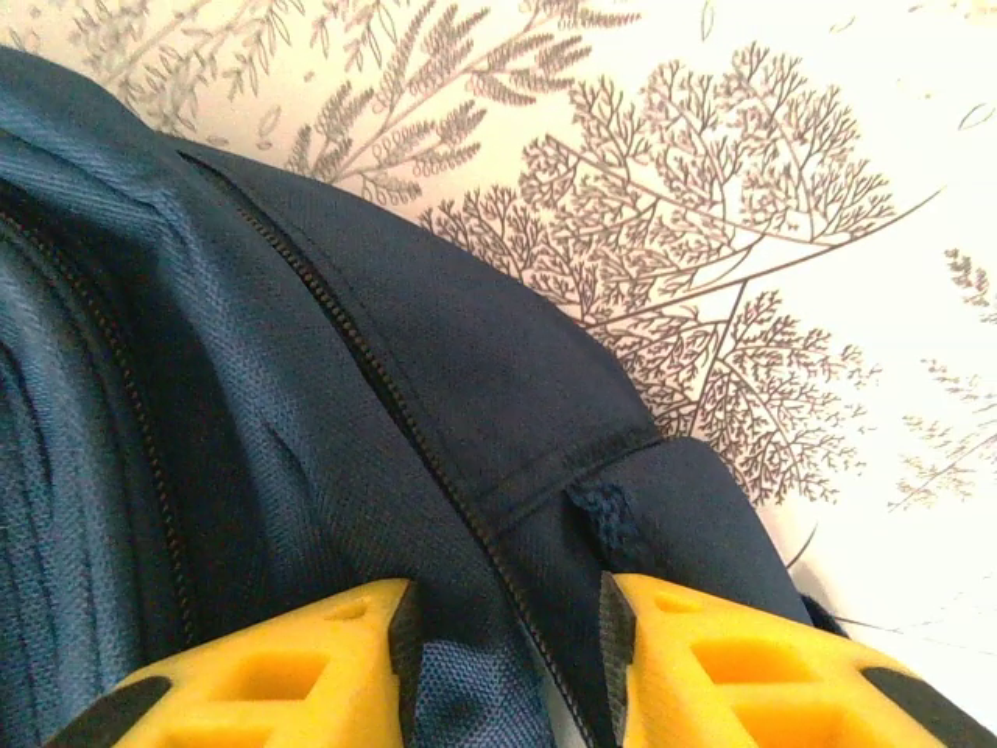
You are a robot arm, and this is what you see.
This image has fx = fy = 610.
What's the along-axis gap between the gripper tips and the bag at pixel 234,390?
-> 1.5 cm.
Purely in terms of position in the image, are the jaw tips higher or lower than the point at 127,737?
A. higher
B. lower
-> A
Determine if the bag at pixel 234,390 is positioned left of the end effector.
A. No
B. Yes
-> B
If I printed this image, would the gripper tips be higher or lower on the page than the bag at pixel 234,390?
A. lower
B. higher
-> A
